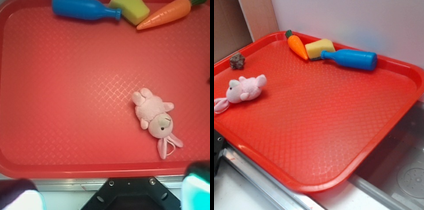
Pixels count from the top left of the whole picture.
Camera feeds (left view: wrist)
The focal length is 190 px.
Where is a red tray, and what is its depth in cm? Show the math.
Position in the image: (55, 97)
Endpoints: (117, 22), (117, 176)
Apparent span = 176 - 22 = 154 px
True span: about 25.5 cm
Depth = focal length * true span / apparent span = 190 * 25.5 / 154 = 31.5 cm
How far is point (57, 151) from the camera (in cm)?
30.1
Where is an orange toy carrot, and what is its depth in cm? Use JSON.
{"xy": [167, 12], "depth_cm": 30.2}
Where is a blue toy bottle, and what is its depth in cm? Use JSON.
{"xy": [84, 7], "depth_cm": 29.3}
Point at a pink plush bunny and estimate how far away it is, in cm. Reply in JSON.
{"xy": [156, 120], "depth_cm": 28.6}
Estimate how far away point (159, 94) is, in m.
0.312
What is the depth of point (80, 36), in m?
0.317
